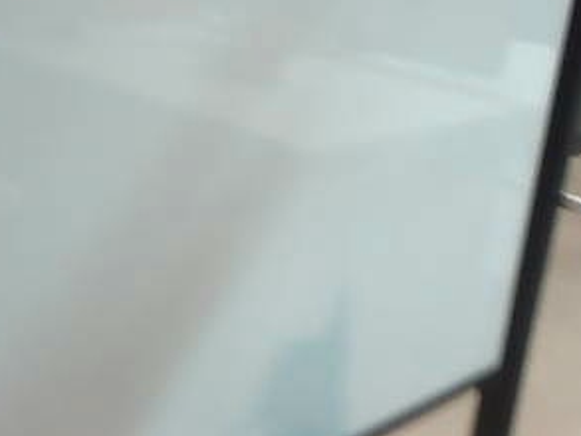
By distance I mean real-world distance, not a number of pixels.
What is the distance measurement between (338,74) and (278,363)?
212 millimetres

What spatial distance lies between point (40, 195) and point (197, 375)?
0.182 meters

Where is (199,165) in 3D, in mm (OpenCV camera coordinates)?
(-54, -31, 539)

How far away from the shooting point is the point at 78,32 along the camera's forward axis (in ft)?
1.494

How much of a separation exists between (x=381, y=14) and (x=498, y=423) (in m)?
0.510

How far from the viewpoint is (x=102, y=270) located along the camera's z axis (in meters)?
0.510

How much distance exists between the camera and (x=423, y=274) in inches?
29.79

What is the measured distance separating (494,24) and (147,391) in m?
0.397

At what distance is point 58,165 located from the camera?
470mm

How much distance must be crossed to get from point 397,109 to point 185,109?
0.200m

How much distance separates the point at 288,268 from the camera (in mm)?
627

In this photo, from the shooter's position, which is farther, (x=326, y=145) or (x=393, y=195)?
(x=393, y=195)

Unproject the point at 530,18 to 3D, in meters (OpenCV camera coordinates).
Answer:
(0.200, -0.166, 0.755)

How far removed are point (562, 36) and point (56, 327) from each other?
0.529m

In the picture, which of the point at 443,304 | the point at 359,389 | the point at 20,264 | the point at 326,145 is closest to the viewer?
the point at 20,264

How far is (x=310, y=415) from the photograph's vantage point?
0.698 metres

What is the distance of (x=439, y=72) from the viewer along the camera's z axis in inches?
26.99

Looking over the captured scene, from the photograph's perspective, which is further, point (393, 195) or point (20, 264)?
point (393, 195)

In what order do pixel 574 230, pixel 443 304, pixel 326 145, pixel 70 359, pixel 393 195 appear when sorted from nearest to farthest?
pixel 70 359, pixel 326 145, pixel 393 195, pixel 443 304, pixel 574 230

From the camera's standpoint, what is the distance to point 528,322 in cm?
90.3

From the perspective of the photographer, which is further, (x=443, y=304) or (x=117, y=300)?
(x=443, y=304)

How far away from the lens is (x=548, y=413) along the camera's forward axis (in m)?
2.122

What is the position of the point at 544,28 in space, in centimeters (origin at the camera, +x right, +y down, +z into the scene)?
(21.8, -16.2, 77.7)
